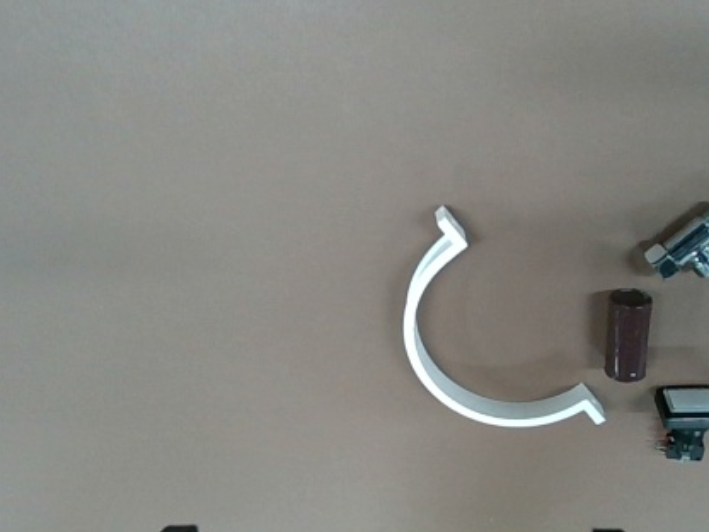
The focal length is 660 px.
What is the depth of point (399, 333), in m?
0.49
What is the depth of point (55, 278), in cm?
48.1
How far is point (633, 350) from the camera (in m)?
0.46
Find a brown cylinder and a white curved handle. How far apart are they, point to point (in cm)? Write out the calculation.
Brown cylinder: at (629, 304), depth ~ 44.9 cm
White curved handle: at (576, 401), depth ~ 48.7 cm
Gap in the image plane ~ 7.6 cm
Depth gap = 48.7 - 44.9 = 3.8 cm
Distance = sqrt(gap in the image plane**2 + depth gap**2) = sqrt(7.6**2 + 3.8**2) = 8.5 cm
